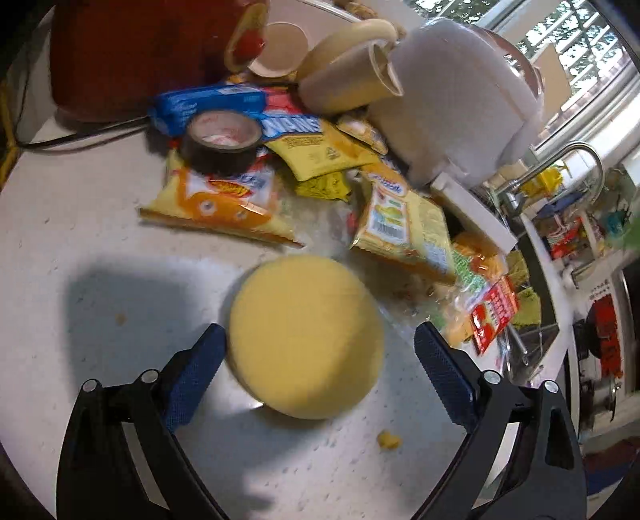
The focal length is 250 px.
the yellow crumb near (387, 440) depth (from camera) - 13 cm
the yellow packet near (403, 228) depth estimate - 18 cm
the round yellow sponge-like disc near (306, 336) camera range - 12 cm
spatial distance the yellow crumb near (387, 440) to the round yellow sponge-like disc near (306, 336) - 10 cm
